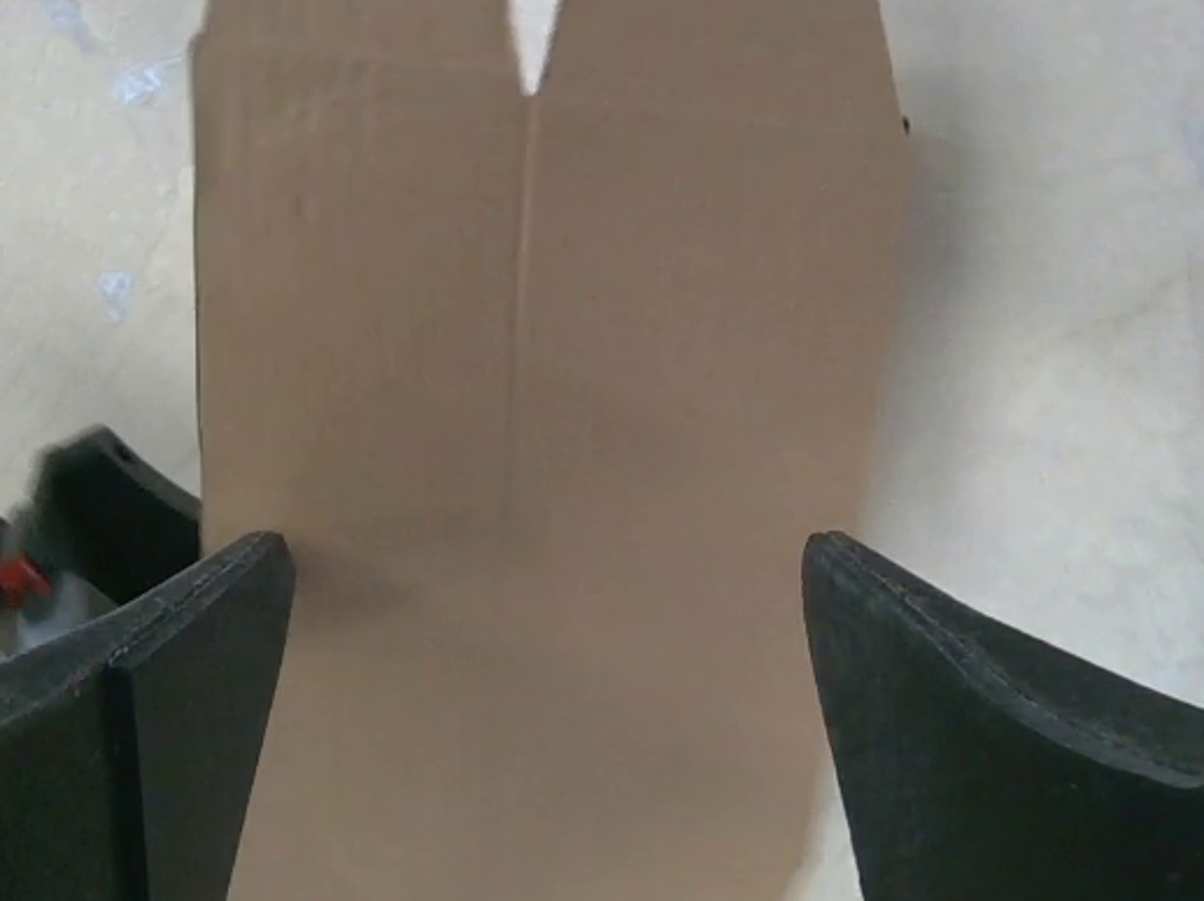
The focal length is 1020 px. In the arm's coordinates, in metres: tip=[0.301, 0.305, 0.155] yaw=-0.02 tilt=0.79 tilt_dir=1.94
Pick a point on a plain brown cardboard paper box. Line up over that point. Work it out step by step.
Plain brown cardboard paper box: pixel (546, 296)
Going straight down, the gripper lands at: (729, 415)
Offset right in the picture ≈ -0.004 m
Offset up in the picture ≈ 0.037 m
Picture right, in the arm's axes = (cos(yaw), sin(yaw)) = (cos(-0.02), sin(-0.02)) = (1.000, -0.020)
Picture up, in the arm's axes = (-sin(yaw), cos(yaw)) = (0.020, 1.000)
Move = offset right * picture right + offset up * picture up = -0.004 * (1.000, -0.020) + 0.037 * (0.020, 1.000) = (-0.003, 0.037) m
Target = tip + move = (0.301, 0.305) + (-0.003, 0.037) = (0.298, 0.342) m
Distance to move = sqrt((-0.003)^2 + 0.037^2) = 0.037 m
Lined up already (within 0.02 m)? 0.037 >= 0.02, so no
